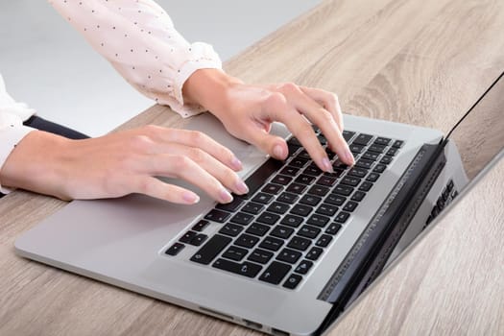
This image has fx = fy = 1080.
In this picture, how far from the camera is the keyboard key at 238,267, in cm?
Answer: 76.9cm
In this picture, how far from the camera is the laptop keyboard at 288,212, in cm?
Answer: 83.3cm
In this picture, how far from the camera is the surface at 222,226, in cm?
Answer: 81.9cm
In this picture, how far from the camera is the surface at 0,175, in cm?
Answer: 92.8cm
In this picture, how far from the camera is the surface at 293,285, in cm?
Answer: 74.8cm
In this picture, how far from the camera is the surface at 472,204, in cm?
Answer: 86.7cm
